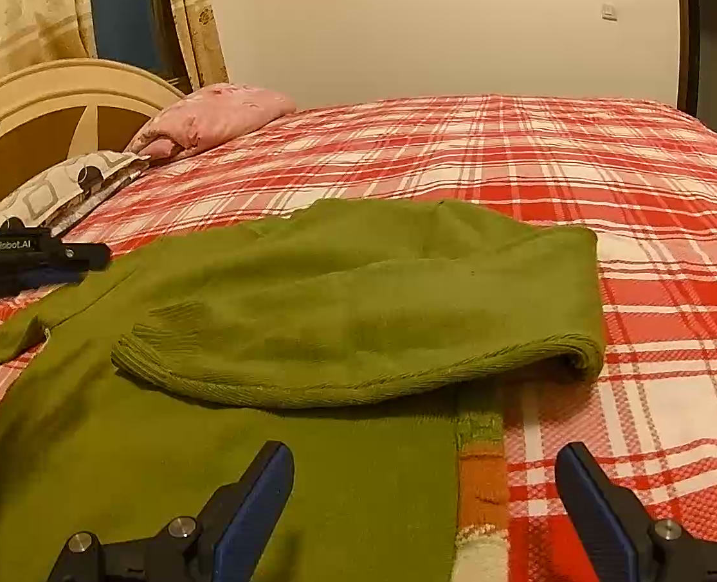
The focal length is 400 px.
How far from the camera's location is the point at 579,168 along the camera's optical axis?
1.297 ft

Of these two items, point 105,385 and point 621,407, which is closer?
point 621,407

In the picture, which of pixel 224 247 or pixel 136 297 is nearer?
pixel 136 297

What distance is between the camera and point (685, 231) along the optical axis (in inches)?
10.33

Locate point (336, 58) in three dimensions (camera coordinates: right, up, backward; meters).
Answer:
(-0.158, 1.204, -1.792)

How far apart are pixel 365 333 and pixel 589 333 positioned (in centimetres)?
10.9

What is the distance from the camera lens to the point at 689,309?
0.600 ft

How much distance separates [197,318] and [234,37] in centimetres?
204.8

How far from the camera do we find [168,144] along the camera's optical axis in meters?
1.047

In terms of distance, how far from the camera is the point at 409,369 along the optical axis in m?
0.173

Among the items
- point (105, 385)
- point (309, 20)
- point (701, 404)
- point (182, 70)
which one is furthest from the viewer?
point (309, 20)

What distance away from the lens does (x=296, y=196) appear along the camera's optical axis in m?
0.484

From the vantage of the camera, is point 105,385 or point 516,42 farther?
point 516,42

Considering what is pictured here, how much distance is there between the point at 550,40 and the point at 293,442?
217.1 centimetres

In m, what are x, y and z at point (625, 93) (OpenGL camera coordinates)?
(1.358, 1.137, -1.576)

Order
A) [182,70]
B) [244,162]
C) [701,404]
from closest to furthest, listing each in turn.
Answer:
[701,404] < [244,162] < [182,70]

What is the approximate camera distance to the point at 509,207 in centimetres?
33.4

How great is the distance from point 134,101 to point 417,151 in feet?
4.310

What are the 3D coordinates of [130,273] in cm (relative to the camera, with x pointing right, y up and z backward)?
(-25.4, 2.6, -38.7)

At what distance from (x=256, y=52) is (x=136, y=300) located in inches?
77.35

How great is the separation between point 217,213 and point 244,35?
180.2cm

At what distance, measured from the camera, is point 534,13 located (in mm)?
1489

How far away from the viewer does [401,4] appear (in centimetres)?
159.4
